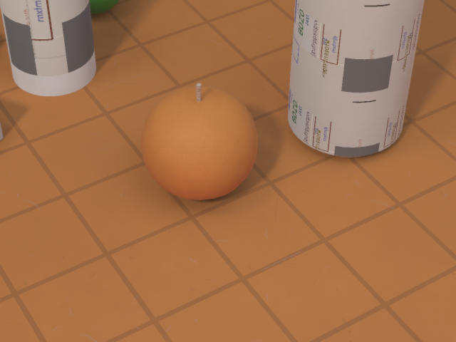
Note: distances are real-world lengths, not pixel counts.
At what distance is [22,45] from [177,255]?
6.35 inches

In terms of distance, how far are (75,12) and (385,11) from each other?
18.0 centimetres

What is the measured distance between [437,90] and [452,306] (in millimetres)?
166

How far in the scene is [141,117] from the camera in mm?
564

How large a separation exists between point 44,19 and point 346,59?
0.562 ft

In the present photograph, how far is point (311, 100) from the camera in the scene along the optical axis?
518 mm

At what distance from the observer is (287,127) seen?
55.9cm

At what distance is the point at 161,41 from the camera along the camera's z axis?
2.031 ft

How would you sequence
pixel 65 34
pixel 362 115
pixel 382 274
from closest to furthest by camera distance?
pixel 382 274 → pixel 362 115 → pixel 65 34

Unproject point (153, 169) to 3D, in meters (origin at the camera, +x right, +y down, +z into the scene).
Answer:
(-0.038, -0.001, 0.493)

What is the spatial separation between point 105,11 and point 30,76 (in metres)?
0.09

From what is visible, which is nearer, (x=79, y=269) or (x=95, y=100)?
(x=79, y=269)

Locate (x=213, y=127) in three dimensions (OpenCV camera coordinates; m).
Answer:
(-0.007, -0.021, 0.480)

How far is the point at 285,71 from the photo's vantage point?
0.60 metres

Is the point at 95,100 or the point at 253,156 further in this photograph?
the point at 95,100

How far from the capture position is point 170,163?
1.583ft

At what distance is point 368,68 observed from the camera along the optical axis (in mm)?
492

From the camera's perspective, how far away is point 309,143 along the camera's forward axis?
0.54 meters

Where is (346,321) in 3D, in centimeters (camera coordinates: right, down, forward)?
(5.6, 7.1, 45.8)

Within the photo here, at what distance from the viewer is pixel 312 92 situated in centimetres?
51.4

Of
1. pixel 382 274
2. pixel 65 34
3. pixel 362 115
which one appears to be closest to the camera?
pixel 382 274

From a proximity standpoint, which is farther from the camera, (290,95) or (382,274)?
(290,95)

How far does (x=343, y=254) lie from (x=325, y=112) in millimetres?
78
